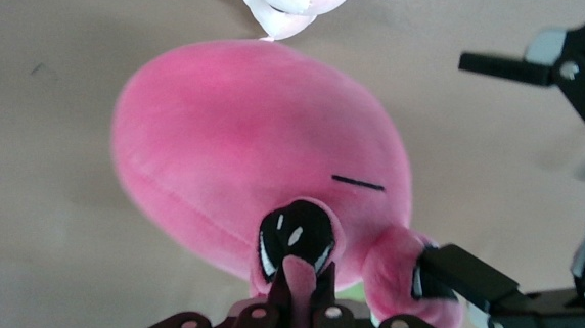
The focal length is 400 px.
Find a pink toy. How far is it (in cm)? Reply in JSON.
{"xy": [253, 151], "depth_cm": 18.8}
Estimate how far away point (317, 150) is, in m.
0.190
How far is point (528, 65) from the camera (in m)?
0.239
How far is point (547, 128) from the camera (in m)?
0.723
